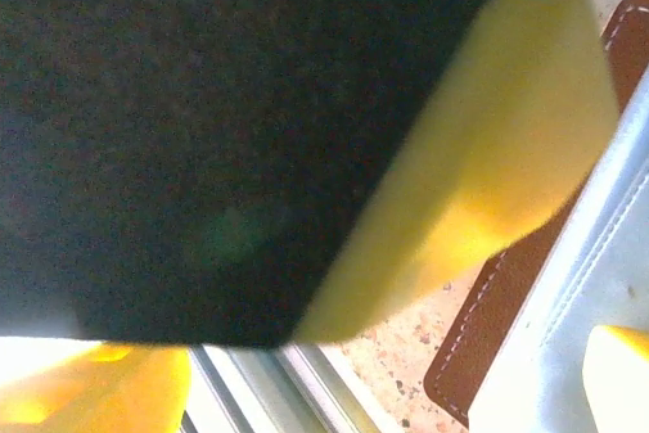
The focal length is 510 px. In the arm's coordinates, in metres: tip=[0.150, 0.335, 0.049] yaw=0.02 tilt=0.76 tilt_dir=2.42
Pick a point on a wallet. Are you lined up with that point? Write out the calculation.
Wallet: at (643, 18)
Where the gripper would land if lowered vertically: (475, 308)
Gap right in the picture ~ 0.039 m
Gap up in the picture ~ 0.065 m
Picture right, in the arm's axes = (cos(yaw), sin(yaw)) = (cos(0.02), sin(0.02)) = (1.000, 0.020)
Picture up, in the arm's axes = (-sin(yaw), cos(yaw)) = (-0.020, 1.000)
Move = gap right * picture right + gap up * picture up = 0.039 * (1.000, 0.020) + 0.065 * (-0.020, 1.000) = (0.038, 0.066) m
Goal = tip + move = (0.150, 0.335) + (0.038, 0.066) = (0.188, 0.401) m
Distance to move = sqrt(0.038**2 + 0.066**2) = 0.076 m
Lined up (within 0.02 m)? 0.076 >= 0.02, so no
